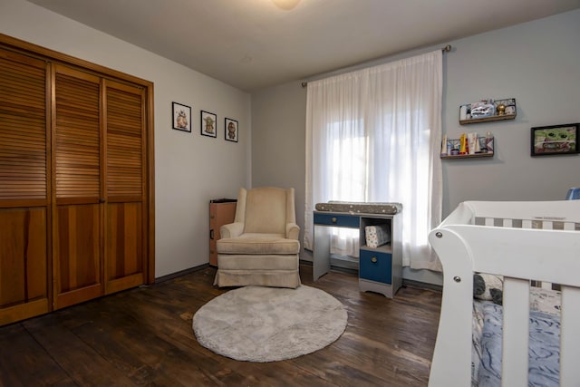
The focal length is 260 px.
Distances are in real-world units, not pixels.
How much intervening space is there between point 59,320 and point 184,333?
1.04 metres

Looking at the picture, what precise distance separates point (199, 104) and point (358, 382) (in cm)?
314

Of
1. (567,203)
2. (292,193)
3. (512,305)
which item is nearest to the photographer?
(512,305)

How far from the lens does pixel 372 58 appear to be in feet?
9.29

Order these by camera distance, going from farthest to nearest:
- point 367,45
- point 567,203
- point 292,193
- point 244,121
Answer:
point 244,121 > point 292,193 > point 367,45 > point 567,203

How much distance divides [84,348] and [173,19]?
8.17 ft

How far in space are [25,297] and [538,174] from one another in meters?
4.16

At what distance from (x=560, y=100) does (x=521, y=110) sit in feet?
0.78

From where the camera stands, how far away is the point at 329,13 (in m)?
2.05

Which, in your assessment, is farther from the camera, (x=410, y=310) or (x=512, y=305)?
(x=410, y=310)

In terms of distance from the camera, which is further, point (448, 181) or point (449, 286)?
point (448, 181)

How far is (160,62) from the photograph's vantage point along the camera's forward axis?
9.17 feet

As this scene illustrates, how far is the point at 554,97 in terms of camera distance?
82.6 inches

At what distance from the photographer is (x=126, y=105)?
2.54 meters

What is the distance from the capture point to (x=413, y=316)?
205cm

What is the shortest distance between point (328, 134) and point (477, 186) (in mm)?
1596

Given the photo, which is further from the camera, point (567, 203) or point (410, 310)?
point (410, 310)

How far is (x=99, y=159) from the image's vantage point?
236 cm

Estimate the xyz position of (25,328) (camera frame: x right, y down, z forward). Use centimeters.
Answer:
(-189, 96, 186)

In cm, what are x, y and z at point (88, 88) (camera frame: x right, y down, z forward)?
(-177, -92, 229)

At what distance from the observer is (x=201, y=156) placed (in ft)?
10.6

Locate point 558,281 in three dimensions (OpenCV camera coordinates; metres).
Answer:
(0.51, 0.17, 0.49)

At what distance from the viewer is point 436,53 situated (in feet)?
8.18
